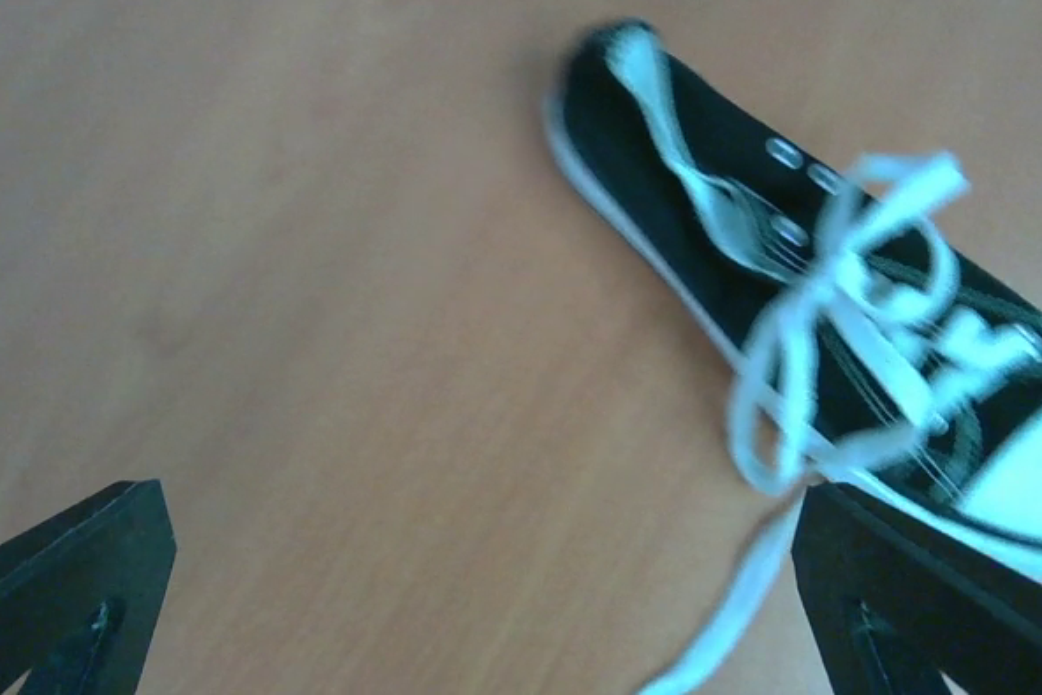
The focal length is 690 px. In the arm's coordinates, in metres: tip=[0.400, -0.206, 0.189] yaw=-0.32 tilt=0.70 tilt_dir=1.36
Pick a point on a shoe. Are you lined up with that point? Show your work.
Shoe: at (893, 361)
Going straight down, the gripper lands at: (525, 481)
Offset right in the image ≈ 0.115 m
Offset up in the image ≈ 0.037 m
Image right, in the arm's axes = (cos(yaw), sin(yaw)) = (cos(-0.32), sin(-0.32)) = (0.949, -0.315)
Image up, in the arm's axes = (-sin(yaw), cos(yaw)) = (0.315, 0.949)
Move = offset right × image right + offset up × image up = 0.115 × (0.949, -0.315) + 0.037 × (0.315, 0.949) = (0.121, -0.001) m
Target = tip + move = (0.400, -0.206) + (0.121, -0.001) = (0.521, -0.207) m
Distance to move = √(0.121² + (-0.001)²) = 0.121 m
Lined up (within 0.02 m)? 0.121 ≥ 0.02, so no
